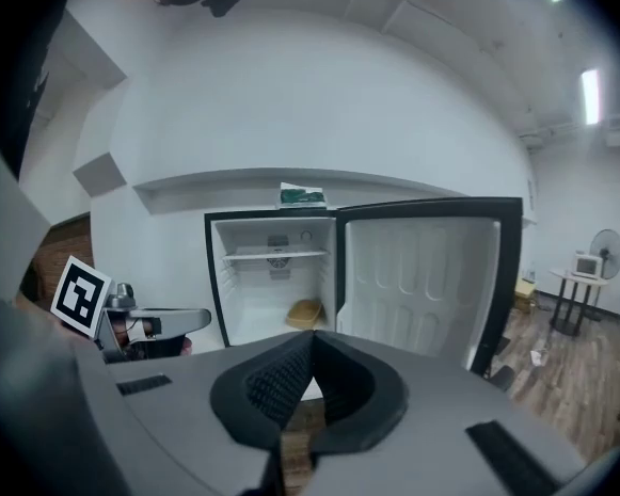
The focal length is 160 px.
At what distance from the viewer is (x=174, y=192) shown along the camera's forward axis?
2.462ft

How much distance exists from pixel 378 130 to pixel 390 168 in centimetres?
22.7

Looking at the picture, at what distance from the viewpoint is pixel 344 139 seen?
71.9 cm

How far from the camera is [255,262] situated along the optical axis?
2.192ft

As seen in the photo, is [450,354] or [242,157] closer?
[450,354]

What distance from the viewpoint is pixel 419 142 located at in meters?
0.798

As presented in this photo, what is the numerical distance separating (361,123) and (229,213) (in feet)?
2.676

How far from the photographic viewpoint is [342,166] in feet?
2.401

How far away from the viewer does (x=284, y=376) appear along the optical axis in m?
0.069

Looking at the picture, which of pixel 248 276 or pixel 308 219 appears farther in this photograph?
pixel 248 276

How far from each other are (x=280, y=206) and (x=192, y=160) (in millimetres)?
539

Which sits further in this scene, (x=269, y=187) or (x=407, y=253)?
(x=269, y=187)

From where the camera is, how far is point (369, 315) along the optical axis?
39.4 centimetres

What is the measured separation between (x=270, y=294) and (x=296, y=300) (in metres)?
0.119

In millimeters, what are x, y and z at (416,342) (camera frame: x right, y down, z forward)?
(237, 211, 283)

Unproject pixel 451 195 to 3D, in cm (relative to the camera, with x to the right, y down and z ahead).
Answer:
(107.6, -41.4, 95.2)

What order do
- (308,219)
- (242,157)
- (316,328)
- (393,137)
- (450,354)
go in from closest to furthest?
(450,354)
(308,219)
(316,328)
(242,157)
(393,137)

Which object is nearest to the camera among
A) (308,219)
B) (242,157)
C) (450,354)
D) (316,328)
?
(450,354)

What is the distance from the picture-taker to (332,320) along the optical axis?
1.791 ft

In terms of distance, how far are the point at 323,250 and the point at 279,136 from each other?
22.48 inches

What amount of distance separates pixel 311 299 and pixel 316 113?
918 millimetres

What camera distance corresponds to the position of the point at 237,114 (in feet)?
2.033

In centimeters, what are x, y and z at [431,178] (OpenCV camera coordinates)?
(76.9, -45.3, 83.3)
